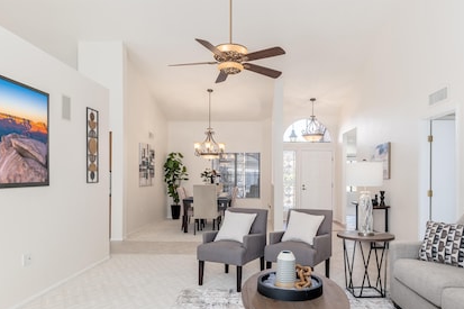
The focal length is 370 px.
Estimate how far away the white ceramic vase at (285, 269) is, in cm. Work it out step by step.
Endpoints: (286, 250), (286, 287)
Real size ≈ 25.0 cm
Apparent size = 287 - 250 = 37 px
Distance = focal length · real size / apparent size = 370 · 25.0 / 37 = 250.0 cm
